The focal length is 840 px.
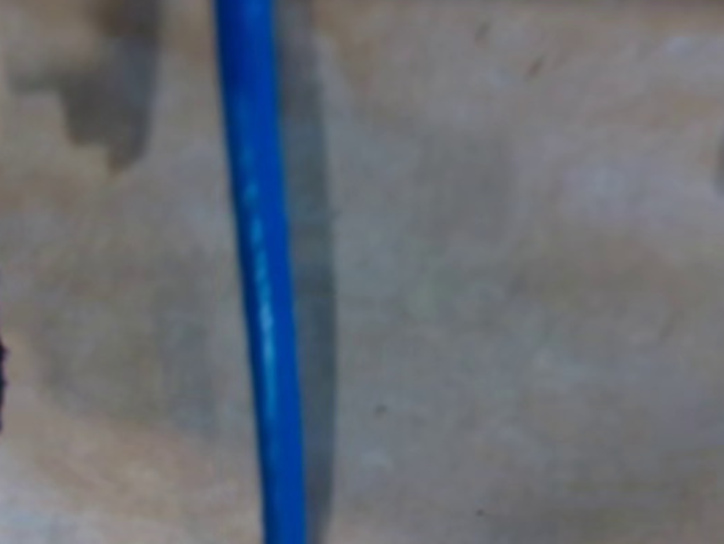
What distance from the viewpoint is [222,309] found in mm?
142

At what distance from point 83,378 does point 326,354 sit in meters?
0.044

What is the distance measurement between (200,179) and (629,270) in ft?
0.225

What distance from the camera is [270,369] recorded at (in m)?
0.136

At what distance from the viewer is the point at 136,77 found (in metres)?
0.124

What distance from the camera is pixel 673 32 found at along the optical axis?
0.373 ft

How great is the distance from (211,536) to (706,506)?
95 millimetres

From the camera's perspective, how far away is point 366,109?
123 millimetres

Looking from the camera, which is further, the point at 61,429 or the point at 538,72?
the point at 61,429

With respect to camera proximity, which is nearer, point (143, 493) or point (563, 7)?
point (563, 7)

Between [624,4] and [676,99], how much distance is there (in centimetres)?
1.6

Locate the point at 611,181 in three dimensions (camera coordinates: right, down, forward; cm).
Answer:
(3.7, -1.4, 12.4)

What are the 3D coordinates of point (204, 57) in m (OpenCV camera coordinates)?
(-0.023, -0.031, 0.122)

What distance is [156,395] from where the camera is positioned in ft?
0.500

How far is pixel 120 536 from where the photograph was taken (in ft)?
0.558

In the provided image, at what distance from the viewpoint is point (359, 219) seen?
13.2cm

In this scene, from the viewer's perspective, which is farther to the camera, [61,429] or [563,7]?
[61,429]
